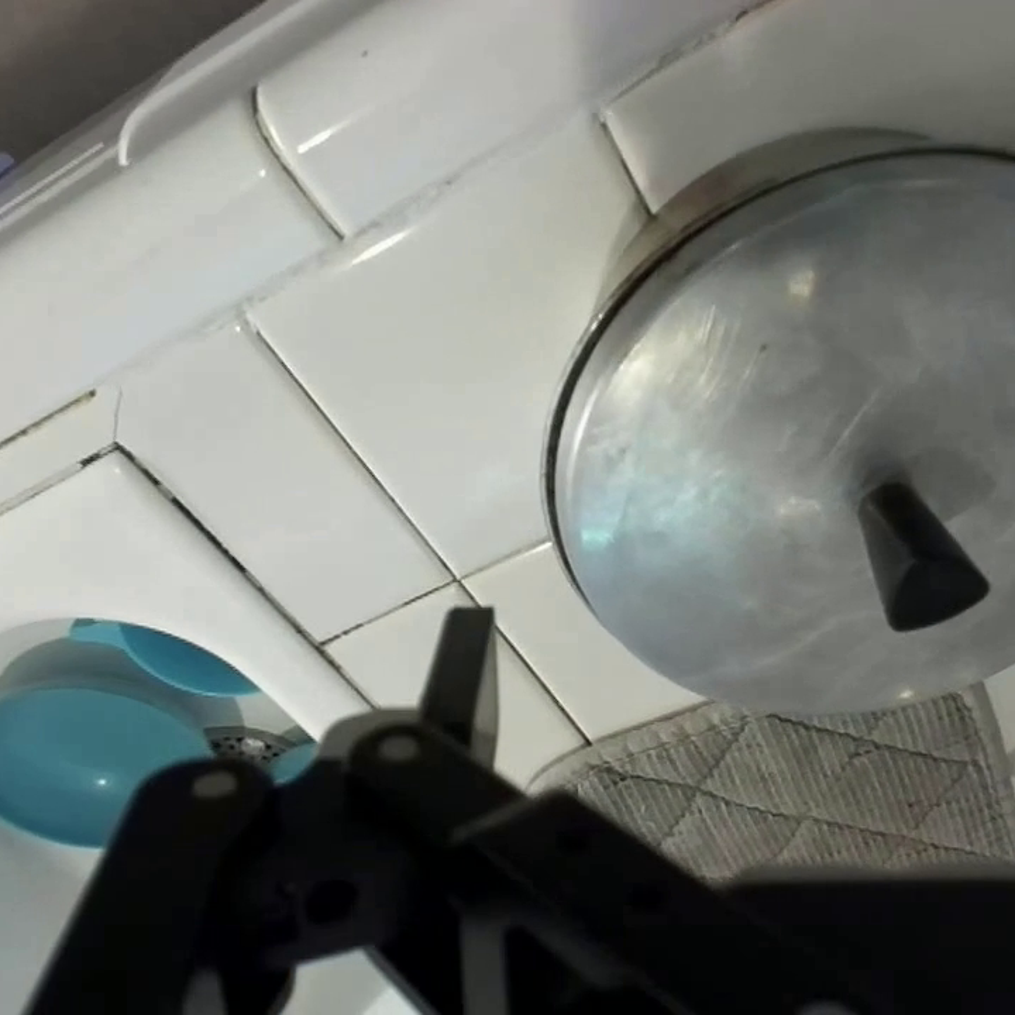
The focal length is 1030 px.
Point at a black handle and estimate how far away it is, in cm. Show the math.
Position in the image: (932, 582)
Edges: (877, 583), (946, 530)
Size in pixels = sqrt((946 - 877)**2 + (583 - 530)**2) = 87 px
Physical size ~ 1.9 cm
Distance = focal length * physical size / size in pixels = 1030 * 1.9 / 87 = 22.5 cm
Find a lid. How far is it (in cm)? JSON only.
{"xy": [881, 403], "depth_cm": 22.9}
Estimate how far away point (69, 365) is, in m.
0.290
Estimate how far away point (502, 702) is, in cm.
37.7
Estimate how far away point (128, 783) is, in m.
0.640
